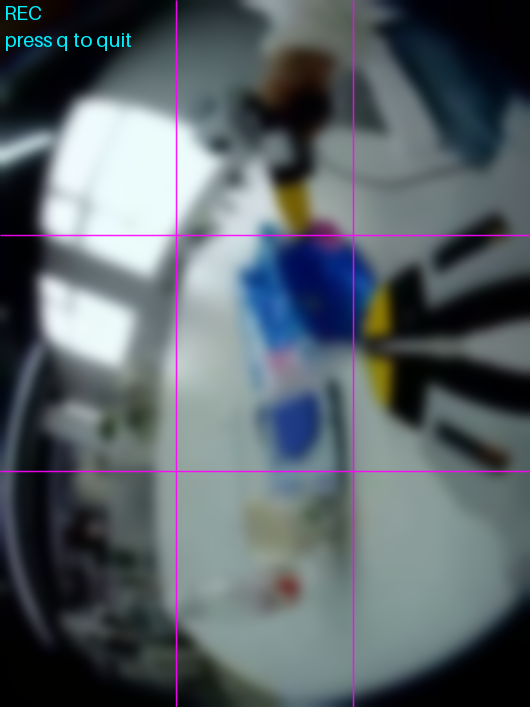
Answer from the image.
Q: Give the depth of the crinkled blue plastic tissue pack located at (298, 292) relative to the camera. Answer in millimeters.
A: Approximately 157 millimetres.
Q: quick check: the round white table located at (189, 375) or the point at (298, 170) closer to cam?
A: The point at (298, 170).
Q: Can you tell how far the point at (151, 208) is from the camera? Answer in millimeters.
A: Approximately 1864 millimetres.
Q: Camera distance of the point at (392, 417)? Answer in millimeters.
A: Approximately 192 millimetres.
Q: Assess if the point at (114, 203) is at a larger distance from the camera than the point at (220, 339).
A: Yes.
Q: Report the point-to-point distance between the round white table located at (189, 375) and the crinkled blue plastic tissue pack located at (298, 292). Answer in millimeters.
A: Approximately 600 millimetres.
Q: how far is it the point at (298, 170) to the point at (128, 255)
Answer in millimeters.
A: Approximately 2770 millimetres.
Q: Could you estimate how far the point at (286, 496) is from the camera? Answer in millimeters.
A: Approximately 230 millimetres.
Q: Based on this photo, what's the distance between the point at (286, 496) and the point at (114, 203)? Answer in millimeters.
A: Approximately 2690 millimetres.
